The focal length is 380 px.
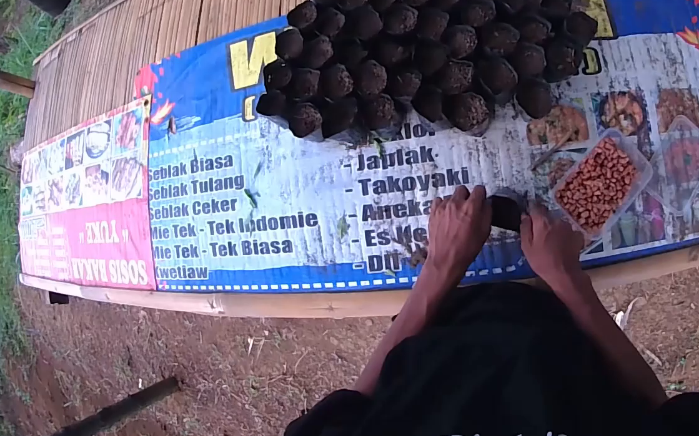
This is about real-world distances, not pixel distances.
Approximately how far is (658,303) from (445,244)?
1.296m

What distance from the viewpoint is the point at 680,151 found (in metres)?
0.498

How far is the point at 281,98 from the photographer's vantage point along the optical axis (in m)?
0.650

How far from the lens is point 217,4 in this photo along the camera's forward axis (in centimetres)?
80.2

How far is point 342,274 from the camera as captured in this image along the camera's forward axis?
2.285 feet

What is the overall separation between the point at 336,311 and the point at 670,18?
894mm

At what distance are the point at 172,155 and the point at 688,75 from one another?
3.686 ft

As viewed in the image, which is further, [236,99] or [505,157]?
[236,99]

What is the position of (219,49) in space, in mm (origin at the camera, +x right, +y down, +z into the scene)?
(-319, -363, 786)

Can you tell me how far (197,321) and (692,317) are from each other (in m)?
2.286

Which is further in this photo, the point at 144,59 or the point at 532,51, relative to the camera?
the point at 144,59

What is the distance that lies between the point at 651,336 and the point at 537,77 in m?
1.323

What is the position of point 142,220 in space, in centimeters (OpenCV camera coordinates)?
(-52.2, 2.1, 85.6)

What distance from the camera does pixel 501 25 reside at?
0.536 m

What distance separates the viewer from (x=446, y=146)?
2.072 ft

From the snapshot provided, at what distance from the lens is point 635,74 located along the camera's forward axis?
0.517m

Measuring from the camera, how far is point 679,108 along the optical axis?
494mm

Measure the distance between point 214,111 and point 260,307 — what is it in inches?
16.55

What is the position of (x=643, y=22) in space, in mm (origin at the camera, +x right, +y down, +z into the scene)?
(551, -381, 506)

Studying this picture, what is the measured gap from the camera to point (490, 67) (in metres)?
0.548
